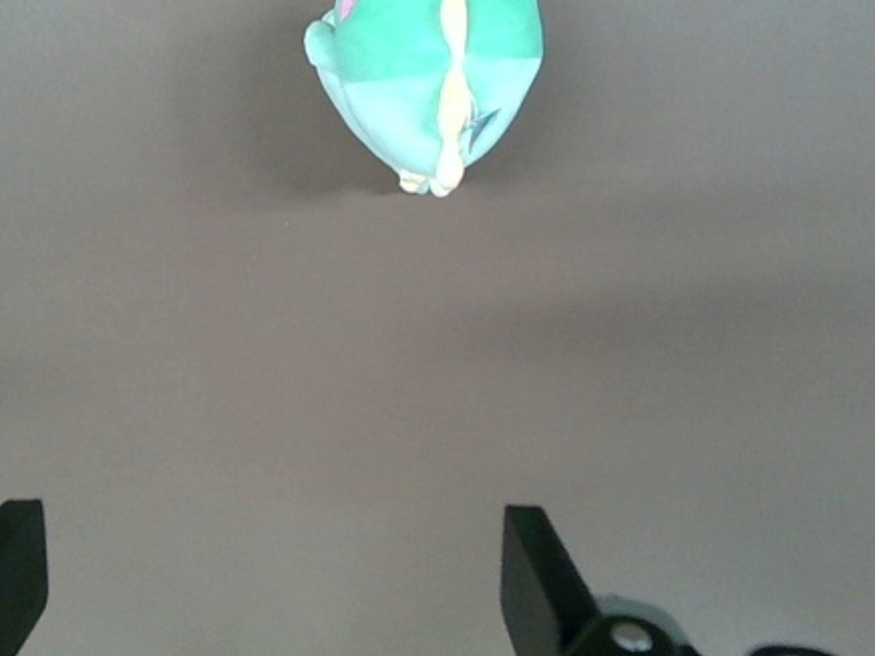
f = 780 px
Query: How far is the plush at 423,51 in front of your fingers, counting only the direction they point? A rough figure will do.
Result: 21 cm
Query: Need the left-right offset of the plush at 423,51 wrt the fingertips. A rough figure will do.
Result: 5 cm to the right
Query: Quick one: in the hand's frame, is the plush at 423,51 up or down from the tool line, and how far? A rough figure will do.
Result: 12 cm up
